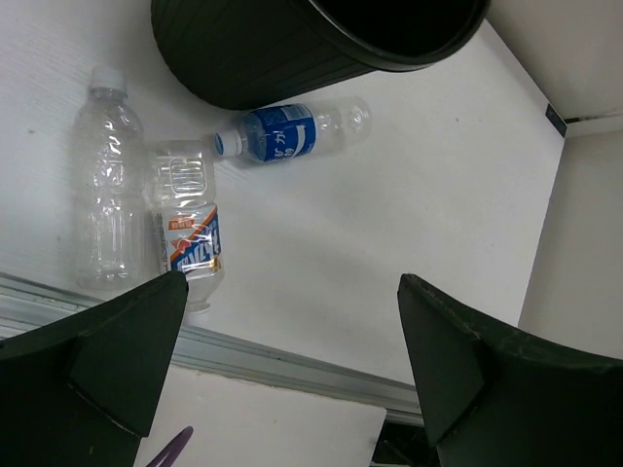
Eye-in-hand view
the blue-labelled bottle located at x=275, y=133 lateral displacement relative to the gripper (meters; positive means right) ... -0.029
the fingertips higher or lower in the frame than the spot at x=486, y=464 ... higher
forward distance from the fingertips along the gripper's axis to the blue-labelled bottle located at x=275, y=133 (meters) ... 0.283
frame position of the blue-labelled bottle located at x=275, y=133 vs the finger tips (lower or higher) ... higher
